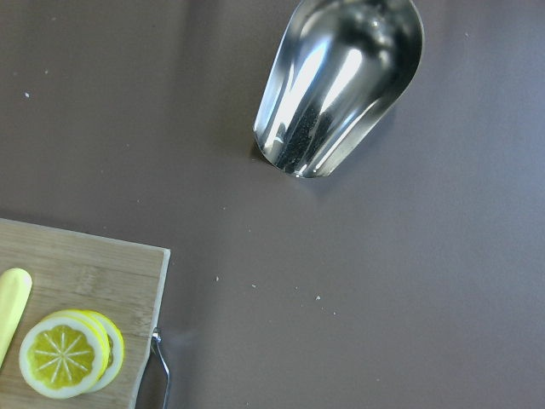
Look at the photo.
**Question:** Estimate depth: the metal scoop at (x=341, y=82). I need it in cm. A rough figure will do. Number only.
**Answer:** 30

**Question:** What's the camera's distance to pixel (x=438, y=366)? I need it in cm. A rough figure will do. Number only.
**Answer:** 32

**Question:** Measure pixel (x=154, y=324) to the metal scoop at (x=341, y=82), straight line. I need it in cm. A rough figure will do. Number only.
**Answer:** 23

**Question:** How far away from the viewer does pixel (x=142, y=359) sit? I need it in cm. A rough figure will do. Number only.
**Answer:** 29

